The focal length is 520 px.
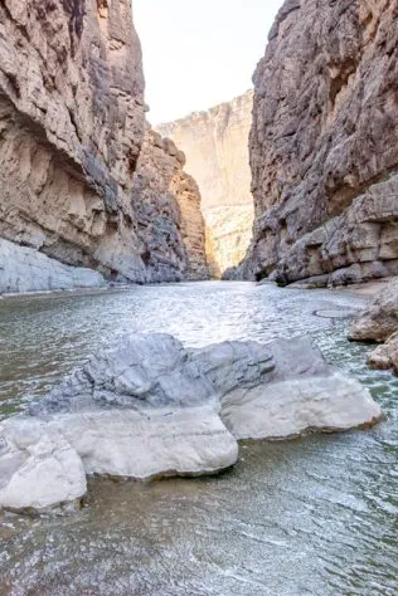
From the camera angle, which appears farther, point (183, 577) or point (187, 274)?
point (187, 274)

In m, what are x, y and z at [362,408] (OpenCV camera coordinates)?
(1.28, 0.85, 4.43)

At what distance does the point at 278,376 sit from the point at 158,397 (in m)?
1.23

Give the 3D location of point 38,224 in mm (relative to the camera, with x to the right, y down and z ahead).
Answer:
(-7304, -3411, 22700)

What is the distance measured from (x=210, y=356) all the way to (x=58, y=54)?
23.7 meters

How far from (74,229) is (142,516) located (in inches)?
975

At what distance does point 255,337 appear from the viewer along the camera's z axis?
8.58m

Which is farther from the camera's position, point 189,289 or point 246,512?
point 189,289

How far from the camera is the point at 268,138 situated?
43.1m

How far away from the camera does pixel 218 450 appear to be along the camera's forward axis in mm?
3442

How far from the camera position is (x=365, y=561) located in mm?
2538

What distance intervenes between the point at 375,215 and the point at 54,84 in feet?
49.6

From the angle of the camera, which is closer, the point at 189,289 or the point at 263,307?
the point at 263,307

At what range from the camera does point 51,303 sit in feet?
52.1

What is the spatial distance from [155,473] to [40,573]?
1.08 meters

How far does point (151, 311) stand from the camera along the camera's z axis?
550 inches

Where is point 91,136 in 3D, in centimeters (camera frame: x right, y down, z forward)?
(-627, -944, 2883)

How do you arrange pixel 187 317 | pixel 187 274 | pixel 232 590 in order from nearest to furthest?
pixel 232 590, pixel 187 317, pixel 187 274

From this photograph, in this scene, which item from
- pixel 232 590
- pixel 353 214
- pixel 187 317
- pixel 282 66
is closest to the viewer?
pixel 232 590

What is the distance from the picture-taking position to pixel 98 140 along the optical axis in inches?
1238

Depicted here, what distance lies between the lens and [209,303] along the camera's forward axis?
17.1m

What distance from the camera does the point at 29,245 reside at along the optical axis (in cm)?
2185

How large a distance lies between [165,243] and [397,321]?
41.9 m
